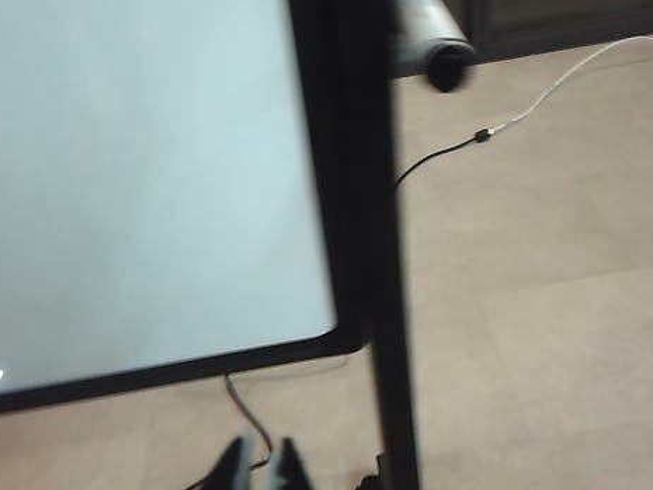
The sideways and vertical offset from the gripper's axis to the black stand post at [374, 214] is 2.7 centimeters right and 7.1 centimeters down.
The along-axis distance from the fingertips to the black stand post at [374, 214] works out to 17.3 centimeters.
